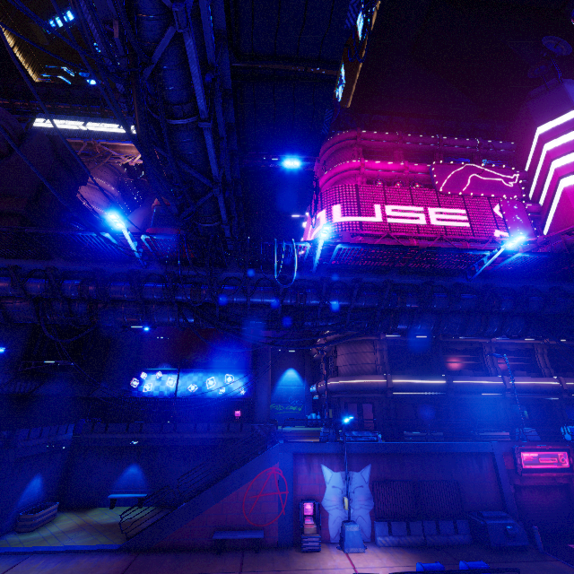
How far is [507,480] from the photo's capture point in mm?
16547

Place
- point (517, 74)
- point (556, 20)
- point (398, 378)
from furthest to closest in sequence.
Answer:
1. point (556, 20)
2. point (517, 74)
3. point (398, 378)

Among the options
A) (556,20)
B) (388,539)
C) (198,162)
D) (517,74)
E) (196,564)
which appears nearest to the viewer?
(198,162)

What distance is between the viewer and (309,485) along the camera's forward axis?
1591 cm

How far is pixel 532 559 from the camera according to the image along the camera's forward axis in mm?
13562

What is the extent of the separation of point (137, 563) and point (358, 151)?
38.6 m

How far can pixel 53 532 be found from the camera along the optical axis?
623 inches

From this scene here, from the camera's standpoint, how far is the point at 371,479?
53.4 feet

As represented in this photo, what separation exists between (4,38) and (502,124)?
194 feet

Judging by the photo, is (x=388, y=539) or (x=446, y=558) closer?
(x=446, y=558)

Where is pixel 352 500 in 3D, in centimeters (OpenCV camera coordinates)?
(363, 1174, 1582)

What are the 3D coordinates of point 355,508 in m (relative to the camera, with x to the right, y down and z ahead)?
(3.75, 12.08, 15.69)

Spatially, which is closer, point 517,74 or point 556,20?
point 517,74

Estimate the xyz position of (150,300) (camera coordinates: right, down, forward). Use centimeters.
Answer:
(-674, 68, 1414)

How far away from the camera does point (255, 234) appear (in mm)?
22438

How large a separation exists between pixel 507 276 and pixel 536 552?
13.7 metres

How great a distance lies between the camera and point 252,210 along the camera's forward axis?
64.3 ft

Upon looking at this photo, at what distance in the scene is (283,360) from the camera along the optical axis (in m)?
37.1

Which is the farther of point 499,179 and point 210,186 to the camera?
point 499,179

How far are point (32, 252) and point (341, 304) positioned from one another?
13940 mm

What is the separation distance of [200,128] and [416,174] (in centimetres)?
3044

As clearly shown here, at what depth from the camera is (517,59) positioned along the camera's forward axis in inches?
1661

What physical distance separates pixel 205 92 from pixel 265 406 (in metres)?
26.4
